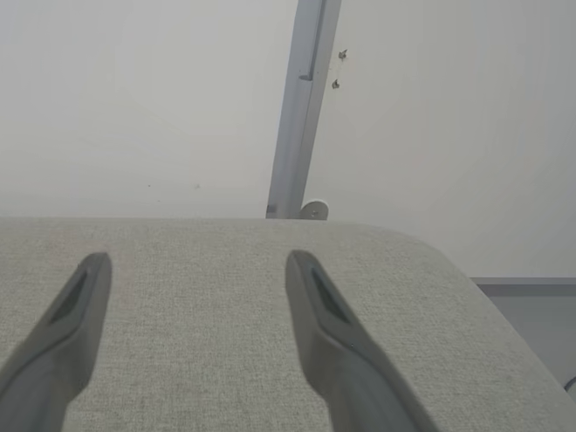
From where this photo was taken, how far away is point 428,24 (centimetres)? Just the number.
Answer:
60.7
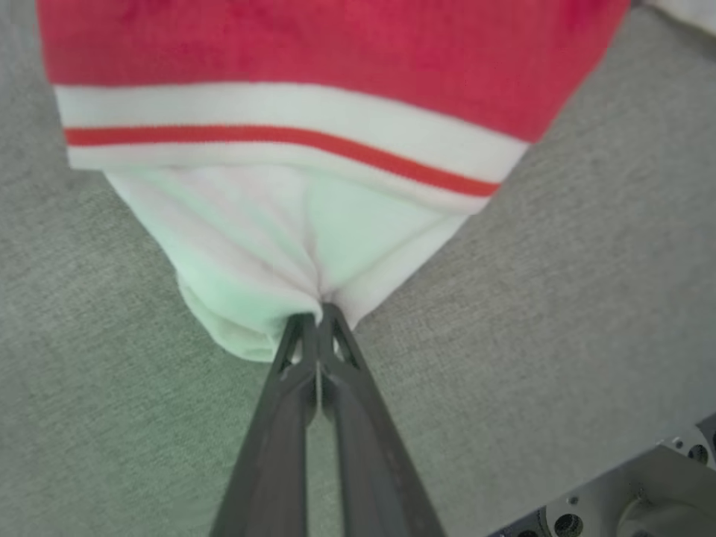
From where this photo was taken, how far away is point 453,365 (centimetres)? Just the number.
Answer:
11.4
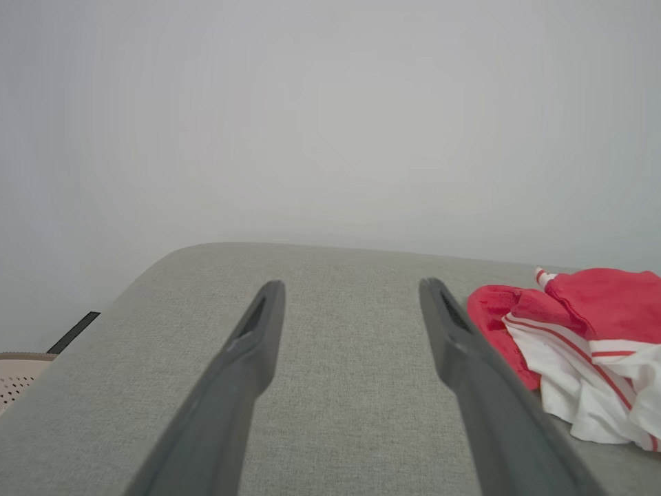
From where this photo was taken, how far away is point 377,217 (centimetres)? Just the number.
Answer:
64.8
